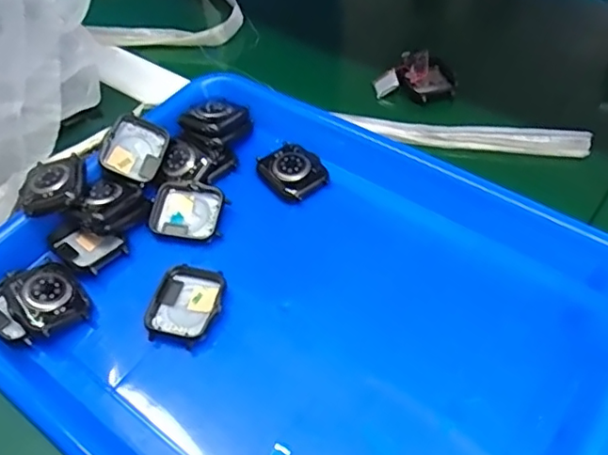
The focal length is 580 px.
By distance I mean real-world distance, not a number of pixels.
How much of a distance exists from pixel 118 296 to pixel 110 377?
0.171 feet

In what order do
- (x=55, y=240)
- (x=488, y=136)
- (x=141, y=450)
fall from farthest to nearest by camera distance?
(x=488, y=136), (x=55, y=240), (x=141, y=450)

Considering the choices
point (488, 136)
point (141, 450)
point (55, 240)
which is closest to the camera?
point (141, 450)

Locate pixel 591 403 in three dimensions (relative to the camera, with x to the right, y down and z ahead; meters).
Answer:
(0.130, 0.080, 0.261)

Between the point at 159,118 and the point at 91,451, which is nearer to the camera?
the point at 91,451

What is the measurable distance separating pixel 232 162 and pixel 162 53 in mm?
178

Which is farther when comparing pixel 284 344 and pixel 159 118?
pixel 159 118

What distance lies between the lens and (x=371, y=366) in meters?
0.304

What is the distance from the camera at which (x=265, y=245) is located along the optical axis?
1.170 ft

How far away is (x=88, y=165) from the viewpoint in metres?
0.369

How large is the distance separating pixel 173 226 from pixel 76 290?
0.224 ft

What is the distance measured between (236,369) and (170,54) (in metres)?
0.319

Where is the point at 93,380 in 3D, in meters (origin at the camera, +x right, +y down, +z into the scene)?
(-0.113, 0.082, 0.312)

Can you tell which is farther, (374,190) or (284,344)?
(374,190)

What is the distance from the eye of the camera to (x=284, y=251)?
0.354 meters

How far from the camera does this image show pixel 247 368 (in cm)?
30.5

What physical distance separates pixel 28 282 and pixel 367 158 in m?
0.222

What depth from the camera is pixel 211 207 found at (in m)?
0.363

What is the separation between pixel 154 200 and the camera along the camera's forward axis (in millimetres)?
364

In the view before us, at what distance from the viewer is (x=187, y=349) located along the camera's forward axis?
1.020 feet

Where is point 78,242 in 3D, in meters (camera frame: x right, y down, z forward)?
(-0.142, 0.009, 0.364)

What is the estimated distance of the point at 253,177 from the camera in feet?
1.269

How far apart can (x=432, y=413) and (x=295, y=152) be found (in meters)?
0.187
